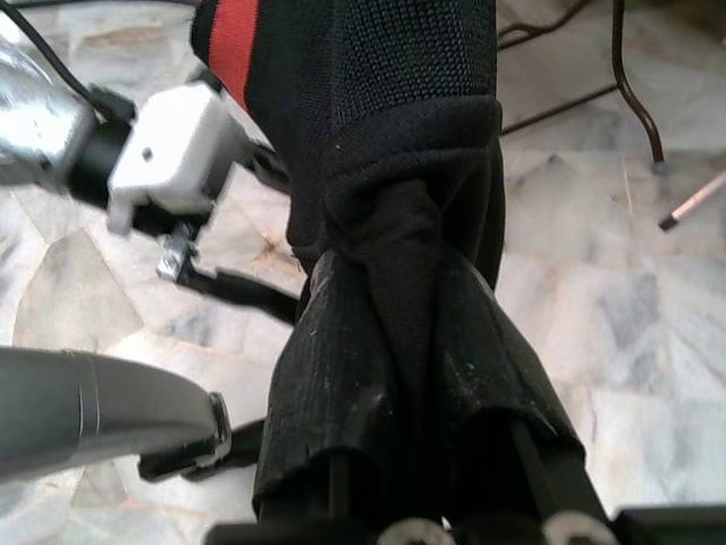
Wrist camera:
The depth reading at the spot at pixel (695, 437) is 29.7 inches.
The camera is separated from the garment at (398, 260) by 2.6 inches.
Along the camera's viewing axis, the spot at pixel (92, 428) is 12.6 inches out.
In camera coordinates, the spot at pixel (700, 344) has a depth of 32.6 inches.
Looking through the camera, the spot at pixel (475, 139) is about 2.9 inches away.
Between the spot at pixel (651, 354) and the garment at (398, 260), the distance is 36.8 inches.
